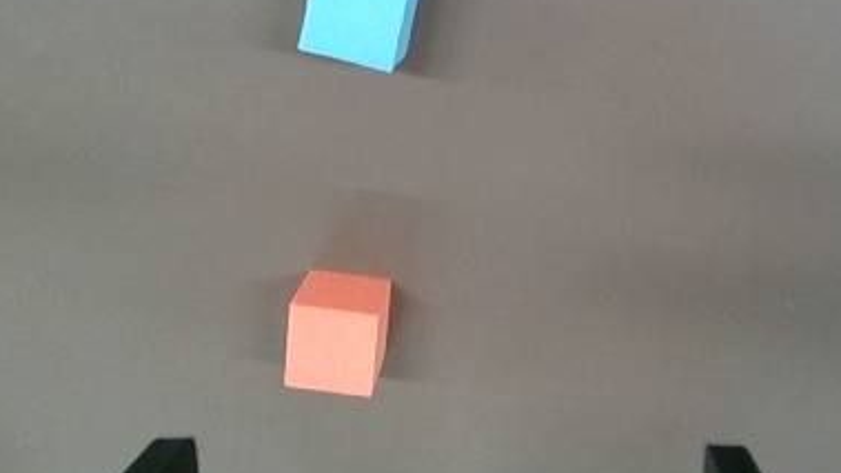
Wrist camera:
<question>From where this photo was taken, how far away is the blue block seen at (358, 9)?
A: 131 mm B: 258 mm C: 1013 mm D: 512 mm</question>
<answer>D</answer>
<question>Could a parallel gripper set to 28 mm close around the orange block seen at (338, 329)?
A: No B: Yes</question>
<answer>A</answer>
